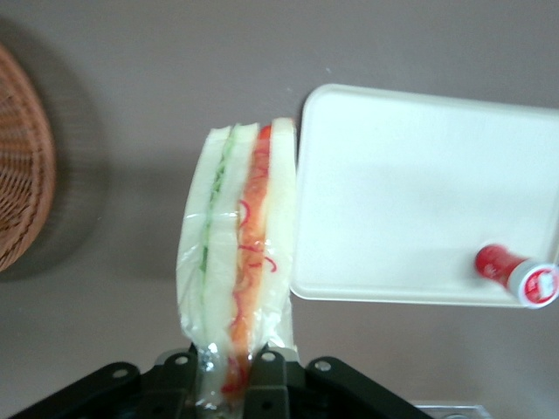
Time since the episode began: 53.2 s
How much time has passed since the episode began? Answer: 53.2 seconds
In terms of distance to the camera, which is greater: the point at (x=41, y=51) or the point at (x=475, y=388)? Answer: The point at (x=475, y=388)
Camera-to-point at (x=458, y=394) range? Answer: 51.4 cm
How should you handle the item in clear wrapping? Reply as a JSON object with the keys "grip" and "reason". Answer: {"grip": "gentle", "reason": "It is soft and could be squashed by a tight squeeze."}
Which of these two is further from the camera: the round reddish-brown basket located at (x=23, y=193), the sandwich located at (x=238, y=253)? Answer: The round reddish-brown basket
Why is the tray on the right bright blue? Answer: It isn't blue; the tray on the right is white.
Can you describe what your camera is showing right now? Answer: My black gripper is at a sandwich in clear wrapping above a grey surface, with a white tray holding a small red and white container on the right and part of a wicker basket on the left.
